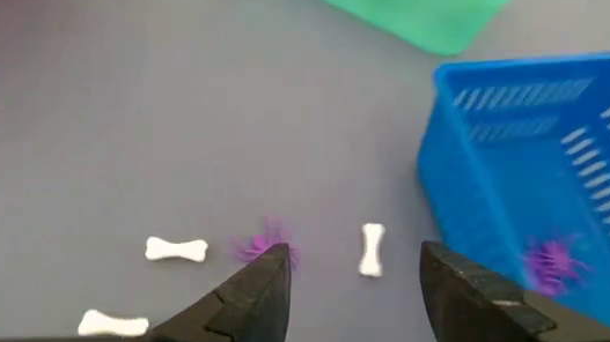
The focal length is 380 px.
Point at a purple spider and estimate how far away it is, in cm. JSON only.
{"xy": [552, 266], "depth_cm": 18.3}
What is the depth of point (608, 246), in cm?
19.3
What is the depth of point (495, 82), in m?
0.17
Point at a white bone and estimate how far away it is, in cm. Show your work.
Position in the image: (100, 324)
Edges: (80, 322), (148, 322)
Size in pixels = 148 - 80 = 68 px
Real size ≈ 2.5 cm
Depth = focal length * real size / size in pixels = 380 * 2.5 / 68 = 14.0 cm
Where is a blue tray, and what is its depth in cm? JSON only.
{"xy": [555, 150], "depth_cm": 21.4}
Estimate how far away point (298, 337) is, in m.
0.16
